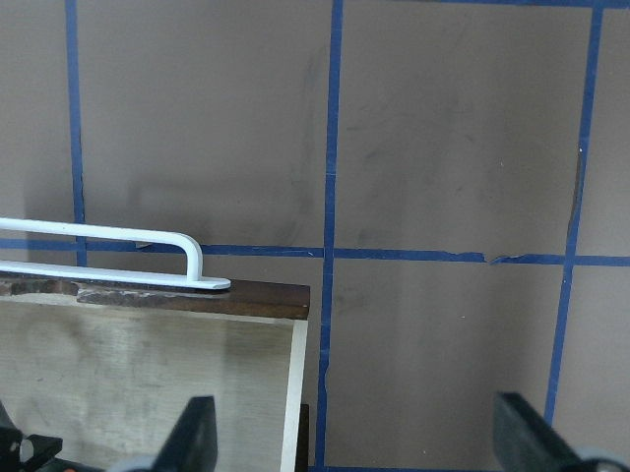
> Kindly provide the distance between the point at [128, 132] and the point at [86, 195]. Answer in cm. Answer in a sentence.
The point at [86, 195] lies at a distance from the point at [128, 132] of about 7.6 cm.
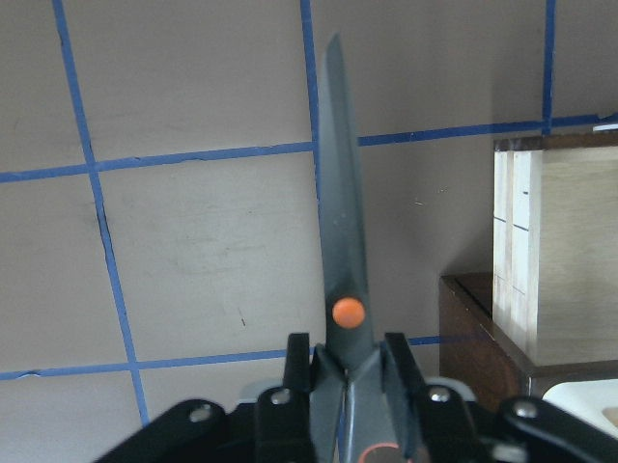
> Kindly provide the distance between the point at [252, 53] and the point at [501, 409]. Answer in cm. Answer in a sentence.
The point at [501, 409] lies at a distance from the point at [252, 53] of about 42.4 cm.
